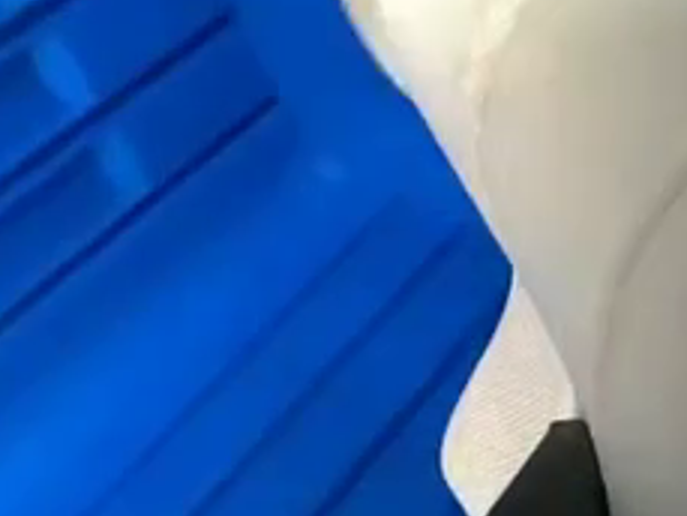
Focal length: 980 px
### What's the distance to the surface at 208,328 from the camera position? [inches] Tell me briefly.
The camera sees the surface at 208,328 at a depth of 12.2 in.

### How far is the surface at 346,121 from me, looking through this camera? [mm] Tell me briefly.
From the viewpoint of this photo, the surface at 346,121 is 319 mm away.

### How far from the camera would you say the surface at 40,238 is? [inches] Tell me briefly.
The distance from the camera to the surface at 40,238 is 11.4 in.

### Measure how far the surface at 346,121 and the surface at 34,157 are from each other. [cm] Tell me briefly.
From the surface at 346,121 to the surface at 34,157 it is 9.2 cm.

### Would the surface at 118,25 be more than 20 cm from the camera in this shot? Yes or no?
Yes.

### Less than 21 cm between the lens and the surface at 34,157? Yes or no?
No.

